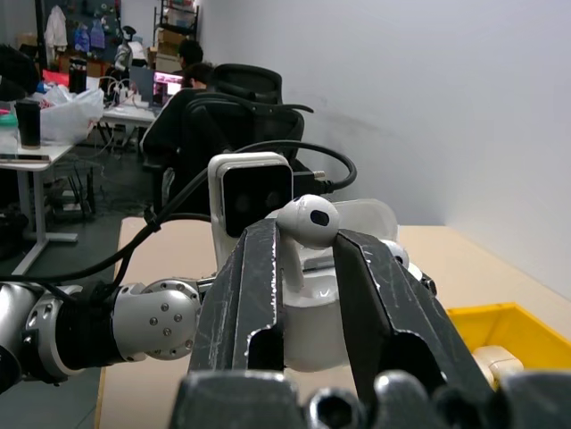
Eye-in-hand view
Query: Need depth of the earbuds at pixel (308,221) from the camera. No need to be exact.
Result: 10 cm
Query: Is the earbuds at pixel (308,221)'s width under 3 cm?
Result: yes
